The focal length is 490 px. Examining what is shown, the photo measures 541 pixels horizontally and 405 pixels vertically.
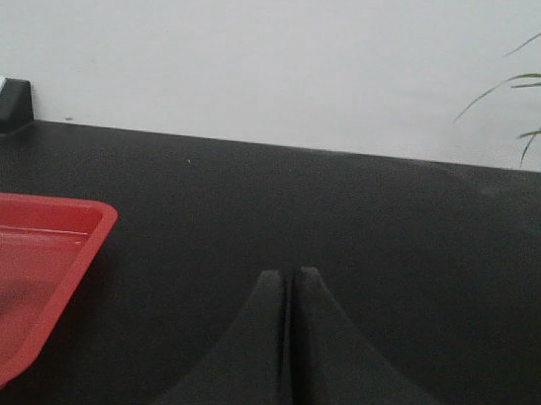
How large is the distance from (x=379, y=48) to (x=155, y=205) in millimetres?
468

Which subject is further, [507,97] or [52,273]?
[507,97]

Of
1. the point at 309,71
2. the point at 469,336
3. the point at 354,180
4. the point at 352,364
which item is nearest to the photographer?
the point at 352,364

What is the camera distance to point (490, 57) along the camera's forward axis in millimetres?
826

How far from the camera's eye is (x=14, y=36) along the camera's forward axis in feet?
2.623

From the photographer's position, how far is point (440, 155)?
0.905 metres

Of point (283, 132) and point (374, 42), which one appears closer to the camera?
point (374, 42)

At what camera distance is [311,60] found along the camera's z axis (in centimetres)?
82.4

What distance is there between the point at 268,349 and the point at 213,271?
0.414 metres

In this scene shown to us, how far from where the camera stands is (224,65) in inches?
32.46

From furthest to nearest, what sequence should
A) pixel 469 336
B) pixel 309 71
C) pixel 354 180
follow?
pixel 309 71, pixel 354 180, pixel 469 336

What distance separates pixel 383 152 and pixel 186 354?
62.1cm

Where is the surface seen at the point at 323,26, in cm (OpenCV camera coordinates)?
(8.8, -29.2, 79.9)

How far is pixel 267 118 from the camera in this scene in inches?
34.12

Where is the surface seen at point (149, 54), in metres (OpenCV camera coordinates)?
(-0.200, -0.246, 0.815)

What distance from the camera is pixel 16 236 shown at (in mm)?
510

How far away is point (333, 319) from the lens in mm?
93

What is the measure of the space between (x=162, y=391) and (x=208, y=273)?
15.2cm

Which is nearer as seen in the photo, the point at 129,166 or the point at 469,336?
the point at 469,336

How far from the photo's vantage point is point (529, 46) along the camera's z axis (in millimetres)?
819

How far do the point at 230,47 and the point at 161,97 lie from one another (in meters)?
0.148

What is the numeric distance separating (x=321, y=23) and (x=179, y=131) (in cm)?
30.9

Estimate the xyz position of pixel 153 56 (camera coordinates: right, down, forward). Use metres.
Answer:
(-0.194, -0.243, 0.816)
